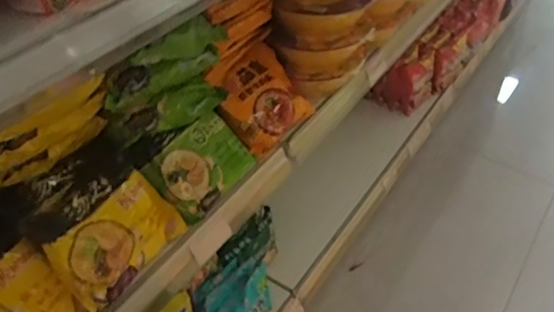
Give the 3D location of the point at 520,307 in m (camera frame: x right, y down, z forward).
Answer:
(0.593, 0.369, 1.345)

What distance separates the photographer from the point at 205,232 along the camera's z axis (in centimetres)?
72.9

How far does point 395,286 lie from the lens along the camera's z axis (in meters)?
1.36

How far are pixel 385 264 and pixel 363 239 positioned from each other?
0.273ft

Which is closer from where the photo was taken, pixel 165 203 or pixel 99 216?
pixel 99 216

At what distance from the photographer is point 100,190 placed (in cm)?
62.0

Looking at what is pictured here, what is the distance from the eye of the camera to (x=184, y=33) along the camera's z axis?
68.3 centimetres

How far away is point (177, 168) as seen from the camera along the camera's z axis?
712mm

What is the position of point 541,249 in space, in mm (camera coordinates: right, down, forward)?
(700, 247, 1457)

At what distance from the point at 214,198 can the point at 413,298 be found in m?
0.80

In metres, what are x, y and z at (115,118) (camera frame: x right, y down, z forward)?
(-0.200, -0.046, 0.683)

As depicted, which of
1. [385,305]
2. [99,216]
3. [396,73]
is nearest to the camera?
[99,216]

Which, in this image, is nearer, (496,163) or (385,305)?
(385,305)

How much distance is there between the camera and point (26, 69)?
1.851ft

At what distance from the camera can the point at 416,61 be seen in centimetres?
162.0

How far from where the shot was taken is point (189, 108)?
71.8 centimetres

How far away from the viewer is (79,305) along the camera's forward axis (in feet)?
1.98

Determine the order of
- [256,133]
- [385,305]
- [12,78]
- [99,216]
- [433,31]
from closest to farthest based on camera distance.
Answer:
[12,78]
[99,216]
[256,133]
[385,305]
[433,31]

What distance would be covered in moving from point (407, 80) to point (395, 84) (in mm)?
38

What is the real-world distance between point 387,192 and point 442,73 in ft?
1.63

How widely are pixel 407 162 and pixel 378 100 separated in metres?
0.24

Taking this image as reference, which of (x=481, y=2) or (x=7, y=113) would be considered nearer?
(x=7, y=113)

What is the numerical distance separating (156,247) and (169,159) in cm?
11.3
